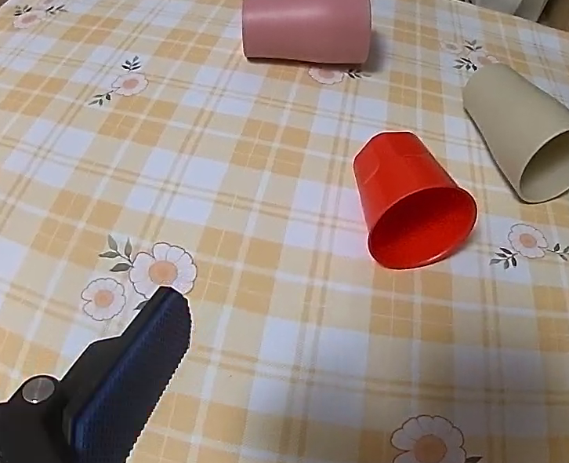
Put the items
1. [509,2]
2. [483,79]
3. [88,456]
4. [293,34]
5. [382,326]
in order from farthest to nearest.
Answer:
[509,2] > [293,34] > [483,79] > [382,326] > [88,456]

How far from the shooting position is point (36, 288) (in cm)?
25.9

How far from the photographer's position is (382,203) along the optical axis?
254 mm

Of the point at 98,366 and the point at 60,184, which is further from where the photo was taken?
the point at 60,184

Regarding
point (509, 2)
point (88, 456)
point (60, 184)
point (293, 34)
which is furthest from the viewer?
point (509, 2)

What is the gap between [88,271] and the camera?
270 millimetres

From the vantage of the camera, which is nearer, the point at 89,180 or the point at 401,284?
the point at 401,284

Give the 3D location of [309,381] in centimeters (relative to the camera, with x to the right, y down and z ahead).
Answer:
(1.0, 7.8, 24.3)

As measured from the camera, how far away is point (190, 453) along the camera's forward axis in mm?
216

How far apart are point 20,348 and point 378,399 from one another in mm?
195

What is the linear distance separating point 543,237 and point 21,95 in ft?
1.39

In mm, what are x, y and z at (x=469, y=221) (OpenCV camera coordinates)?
(108, -4, 270)

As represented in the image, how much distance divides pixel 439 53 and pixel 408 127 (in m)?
0.13

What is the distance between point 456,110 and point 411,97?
0.04 m

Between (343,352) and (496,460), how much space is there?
10.2 centimetres

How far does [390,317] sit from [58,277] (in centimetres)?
19.5

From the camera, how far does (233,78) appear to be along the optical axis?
1.259 ft

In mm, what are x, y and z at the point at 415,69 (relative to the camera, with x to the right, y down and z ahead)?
(120, -150, 418)

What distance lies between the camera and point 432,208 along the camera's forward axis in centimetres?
29.1

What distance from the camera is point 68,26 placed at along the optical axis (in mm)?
415

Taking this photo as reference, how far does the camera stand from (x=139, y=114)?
1.148ft

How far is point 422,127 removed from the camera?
36.8 centimetres
